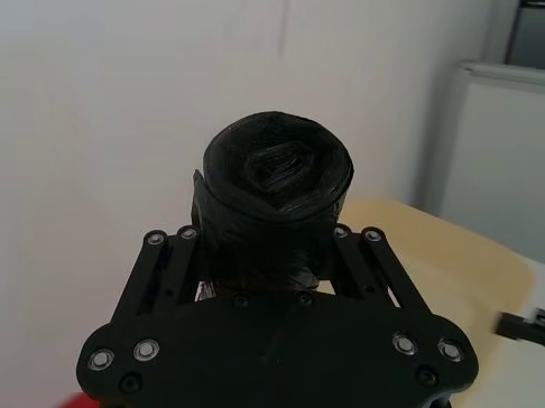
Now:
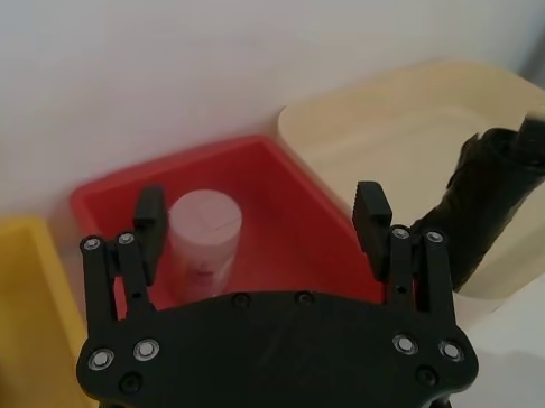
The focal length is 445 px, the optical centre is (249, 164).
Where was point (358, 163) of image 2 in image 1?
hidden
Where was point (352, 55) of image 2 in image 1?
hidden
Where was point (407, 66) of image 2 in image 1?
hidden
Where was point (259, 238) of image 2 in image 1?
out of view
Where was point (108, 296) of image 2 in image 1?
on the gripper
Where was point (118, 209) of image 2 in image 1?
out of view
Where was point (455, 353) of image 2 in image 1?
on the gripper
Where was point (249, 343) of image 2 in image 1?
on the gripper
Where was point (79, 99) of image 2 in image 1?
out of view
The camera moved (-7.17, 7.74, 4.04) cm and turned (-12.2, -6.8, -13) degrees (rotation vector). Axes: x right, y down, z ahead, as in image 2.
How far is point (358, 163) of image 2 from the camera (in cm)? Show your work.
Match in image 1: hidden, so can't triangulate
Estimated depth ~ 49.9 cm
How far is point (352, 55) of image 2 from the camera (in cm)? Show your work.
Match in image 1: hidden, so can't triangulate
Estimated depth ~ 44.7 cm
